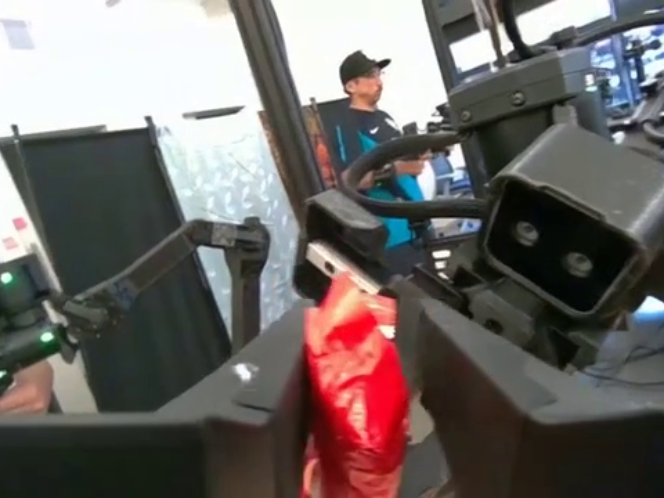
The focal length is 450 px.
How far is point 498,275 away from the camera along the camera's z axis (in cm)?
16.5

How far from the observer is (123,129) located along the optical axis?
2254 millimetres

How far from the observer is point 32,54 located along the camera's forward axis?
2.613 meters

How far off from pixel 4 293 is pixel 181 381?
2100 mm

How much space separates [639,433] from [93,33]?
359.1 centimetres

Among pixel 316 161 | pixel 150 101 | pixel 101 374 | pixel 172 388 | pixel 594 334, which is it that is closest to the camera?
pixel 594 334

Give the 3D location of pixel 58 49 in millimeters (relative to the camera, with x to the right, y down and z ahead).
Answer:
(-1682, -1230, 2734)

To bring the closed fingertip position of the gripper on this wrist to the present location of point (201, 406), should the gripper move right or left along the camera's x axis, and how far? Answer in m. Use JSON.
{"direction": "left", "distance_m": 0.028}

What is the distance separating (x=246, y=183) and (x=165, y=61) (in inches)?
46.33

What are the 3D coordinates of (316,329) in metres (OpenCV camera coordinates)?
(-0.003, 0.016, 0.088)

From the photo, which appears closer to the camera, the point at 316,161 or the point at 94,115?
the point at 316,161

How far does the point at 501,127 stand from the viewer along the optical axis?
202mm

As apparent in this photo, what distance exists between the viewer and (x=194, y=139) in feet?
8.778

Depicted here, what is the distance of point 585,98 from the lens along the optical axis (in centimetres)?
19.2

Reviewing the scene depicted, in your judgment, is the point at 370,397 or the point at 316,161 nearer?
the point at 370,397

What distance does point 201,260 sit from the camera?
254.2cm

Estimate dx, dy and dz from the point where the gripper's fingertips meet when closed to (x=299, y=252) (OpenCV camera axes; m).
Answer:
(-0.026, -0.017, 0.097)

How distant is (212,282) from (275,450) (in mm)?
2591

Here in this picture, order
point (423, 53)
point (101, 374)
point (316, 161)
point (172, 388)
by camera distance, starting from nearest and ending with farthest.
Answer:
1. point (316, 161)
2. point (101, 374)
3. point (172, 388)
4. point (423, 53)

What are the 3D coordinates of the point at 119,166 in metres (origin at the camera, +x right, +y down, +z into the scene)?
(-1.041, -0.404, 2.191)

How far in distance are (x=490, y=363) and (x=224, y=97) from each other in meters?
3.823

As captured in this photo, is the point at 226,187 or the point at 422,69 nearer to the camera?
the point at 226,187

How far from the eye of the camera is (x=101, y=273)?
2.016 m

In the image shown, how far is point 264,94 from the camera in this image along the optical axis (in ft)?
1.662

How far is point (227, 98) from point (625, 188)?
3776 mm

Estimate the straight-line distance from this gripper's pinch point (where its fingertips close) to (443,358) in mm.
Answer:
25

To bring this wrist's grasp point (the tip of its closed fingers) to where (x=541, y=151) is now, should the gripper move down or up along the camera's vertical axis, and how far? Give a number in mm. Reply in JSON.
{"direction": "up", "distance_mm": 49}
